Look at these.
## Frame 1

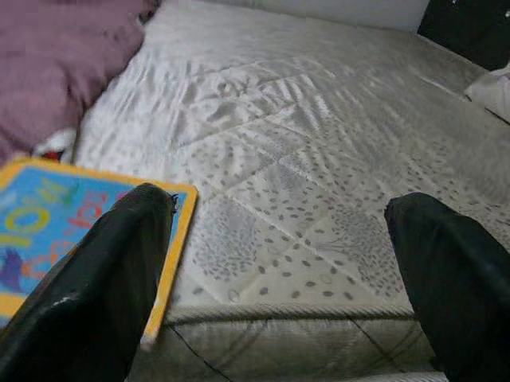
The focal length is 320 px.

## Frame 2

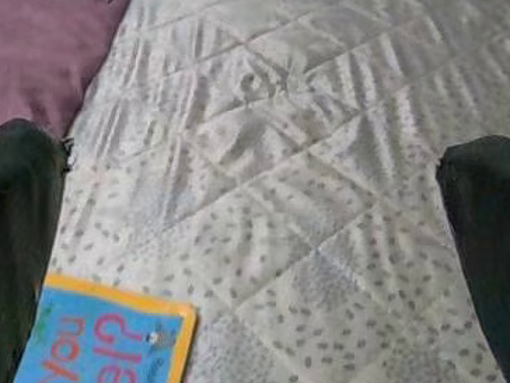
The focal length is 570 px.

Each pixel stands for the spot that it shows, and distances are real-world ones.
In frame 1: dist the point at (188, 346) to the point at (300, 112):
44cm
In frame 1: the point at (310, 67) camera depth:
79cm
